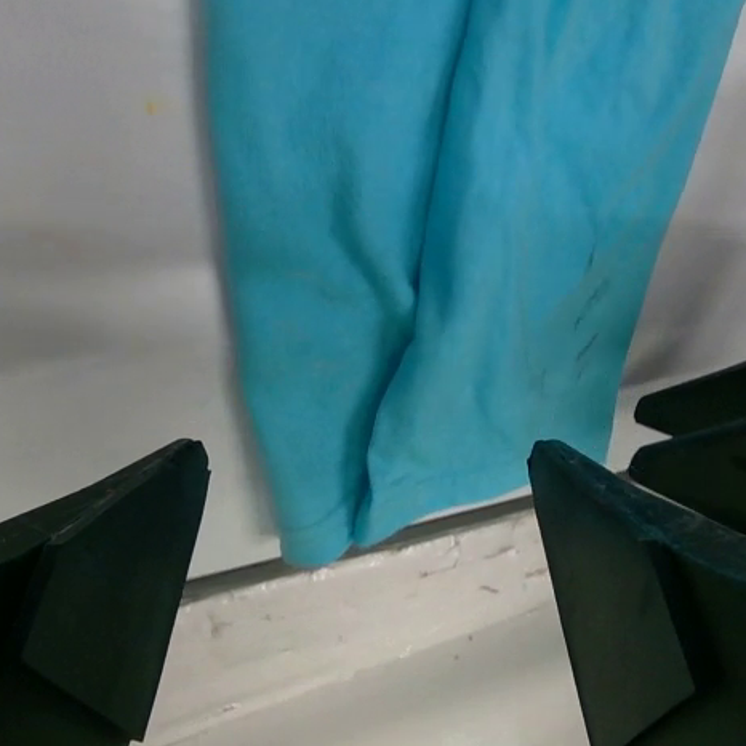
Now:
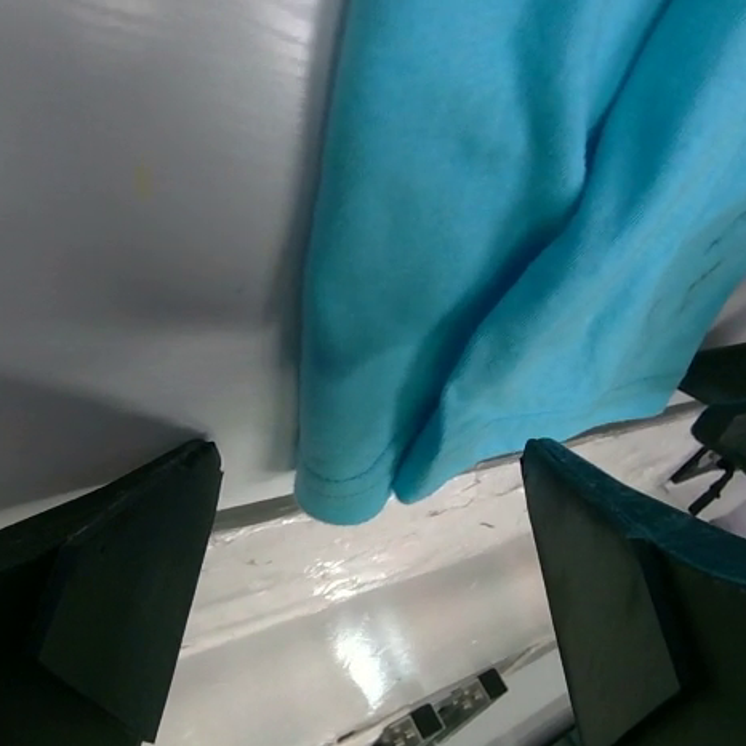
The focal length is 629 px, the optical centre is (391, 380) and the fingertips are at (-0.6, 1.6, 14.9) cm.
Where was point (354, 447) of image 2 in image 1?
[305, 500]
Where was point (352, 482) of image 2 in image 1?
[311, 529]
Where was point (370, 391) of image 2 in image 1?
[308, 460]
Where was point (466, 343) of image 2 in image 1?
[374, 420]
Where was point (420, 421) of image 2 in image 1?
[362, 485]
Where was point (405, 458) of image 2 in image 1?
[357, 513]
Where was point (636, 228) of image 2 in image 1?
[454, 323]
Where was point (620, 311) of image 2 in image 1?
[493, 382]
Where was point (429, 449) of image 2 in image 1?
[368, 501]
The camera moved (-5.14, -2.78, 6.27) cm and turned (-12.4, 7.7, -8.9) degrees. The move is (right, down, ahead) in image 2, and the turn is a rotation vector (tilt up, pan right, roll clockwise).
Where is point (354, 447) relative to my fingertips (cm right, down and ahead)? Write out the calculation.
In image 1: (305, 500)
Lens distortion: small
Corrected for the turn = (305, 500) rotated by (12.4, -7.7, 8.9) degrees = (211, 343)
Shift in x = 211 − 354 = -143 px
Pixels from centre = 211 − 391 = -180 px
Depth = (focal length × move right − pixels from centre × move ahead) ÷ shift = (629 × (-5.14) − (-180) × 6.27) ÷ (-143) = (-3233.06 − (-1128.6)) ÷ (-143) = -2104.46 ÷ (-143) = 14.7 cm
Right of the camera = (x − centre x) × depth ÷ focal length = (354 − 391) × 14.7 ÷ 629 = -0.9 cm
Down from the camera = (y − centre y) × depth ÷ focal length = (447 − 380) × 14.7 ÷ 629 = 1.6 cm
Offset = (right, down, depth) − fingertips = (-0.9, 1.6, 14.7) − (-0.6, 1.6, 14.9) = (-0.3, 0.0, -0.2) cm
Would closing now pinch that exact spot? yes
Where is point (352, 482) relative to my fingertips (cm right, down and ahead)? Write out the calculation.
In image 1: (311, 529)
Lens distortion: small
Corrected for the turn = (311, 529) rotated by (12.4, -7.7, 8.9) degrees = (214, 372)
Shift in x = 214 − 352 = -138 px
Pixels from centre = 214 − 391 = -177 px
Depth = (focal length × move right − pixels from centre × move ahead) ÷ shift = (629 × (-5.14) − (-177) × 6.27) ÷ (-138) = (-3233.06 − (-1109.79)) ÷ (-138) = -2123.27 ÷ (-138) = 15.4 cm
Right of the camera = (x − centre x) × depth ÷ focal length = (352 − 391) × 15.4 ÷ 629 = -1.0 cm
Down from the camera = (y − centre y) × depth ÷ focal length = (482 − 380) × 15.4 ÷ 629 = 2.5 cm
Offset = (right, down, depth) − fingertips = (-1.0, 2.5, 15.4) − (-0.6, 1.6, 14.9) = (-0.4, 0.9, 0.5) cm
Would closing now pinch that exact spot? yes
